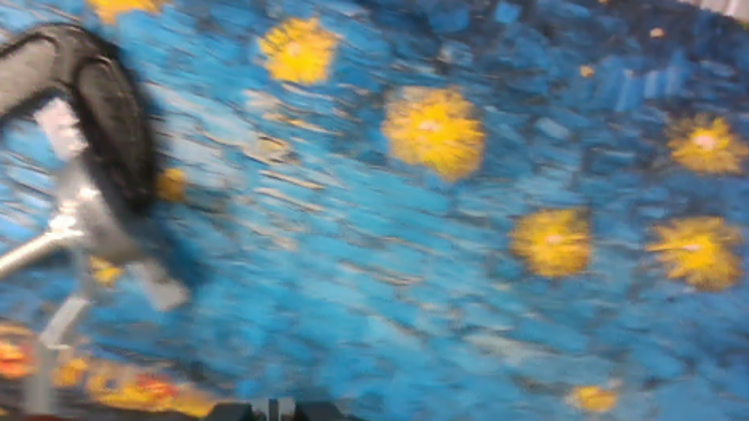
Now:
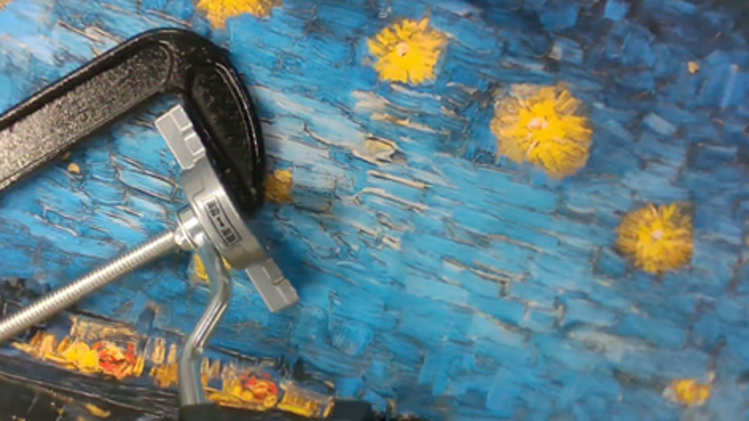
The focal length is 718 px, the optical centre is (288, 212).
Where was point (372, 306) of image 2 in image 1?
[265, 308]
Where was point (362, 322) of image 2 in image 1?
[256, 324]
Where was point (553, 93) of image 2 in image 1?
[445, 96]
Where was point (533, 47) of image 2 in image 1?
[422, 49]
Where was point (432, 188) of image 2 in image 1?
[325, 190]
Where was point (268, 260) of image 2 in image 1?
[148, 259]
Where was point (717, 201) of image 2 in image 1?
[613, 206]
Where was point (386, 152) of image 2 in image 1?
[279, 152]
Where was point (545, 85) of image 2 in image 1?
[436, 88]
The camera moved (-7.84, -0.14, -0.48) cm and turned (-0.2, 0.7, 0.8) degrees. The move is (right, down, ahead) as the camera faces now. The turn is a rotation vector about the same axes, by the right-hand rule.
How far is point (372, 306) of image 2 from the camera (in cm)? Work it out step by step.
Match in image 1: (265, 308)
Lens distortion: small
Corrected for the turn = (265, 308) rotated by (0.2, -0.7, -0.8) degrees = (258, 306)
Disparity in x = 258 − 372 = -114 px
Pixels from centre = 258 − 288 = -30 px
Depth = (focal length × move right − pixels from centre × move ahead) / disparity = (718 × (-7.84) − (-30) × (-0.48)) / (-114) = (-5629.12 − 14.4) / (-114) = -5643.52 / (-114) = 49.5 cm
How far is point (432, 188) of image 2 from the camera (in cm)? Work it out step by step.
Match in image 1: (325, 190)
Lens distortion: small
Corrected for the turn = (325, 190) rotated by (0.2, -0.7, -0.8) degrees = (316, 187)
Disparity in x = 316 − 432 = -116 px
Pixels from centre = 316 − 288 = 28 px
Depth = (focal length × move right − pixels from centre × move ahead) / disparity = (718 × (-7.84) − 28 × (-0.48)) / (-116) = (-5629.12 − (-13.44)) / (-116) = -5615.68 / (-116) = 48.4 cm
